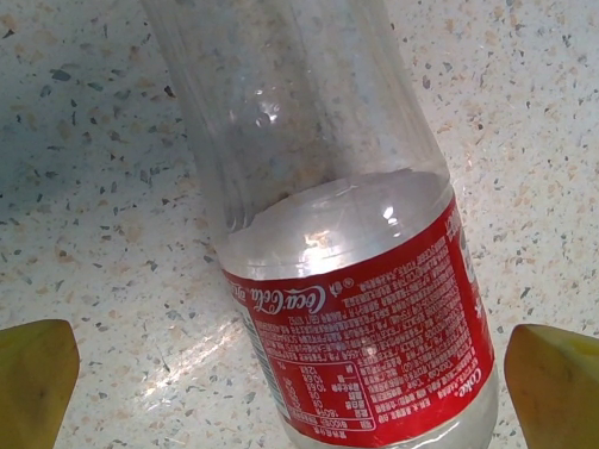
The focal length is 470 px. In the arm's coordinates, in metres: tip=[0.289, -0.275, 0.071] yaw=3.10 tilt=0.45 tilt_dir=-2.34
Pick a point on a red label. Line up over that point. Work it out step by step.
Red label: at (374, 348)
Going straight down, the gripper lands at: (279, 331)
Error right in the image ≈ 0.018 m
Error up in the image ≈ -0.002 m
Image right, in the arm's axes = (cos(yaw), sin(yaw)) = (cos(3.10), sin(3.10)) = (-0.999, 0.042)
Image up, in the arm's axes = (-sin(yaw), cos(yaw)) = (-0.042, -0.999)
Move = error right × image right + error up × image up = 0.018 × (-0.999, 0.042) + (-0.002) × (-0.042, -0.999) = (-0.018, 0.003) m
Target = tip + move = (0.289, -0.275) + (-0.018, 0.003) = (0.271, -0.272) m
Distance to move = √((-0.018)² + 0.003²) = 0.018 m
Lined up before moving (within 0.02 m)? 0.018 < 0.02, so yes
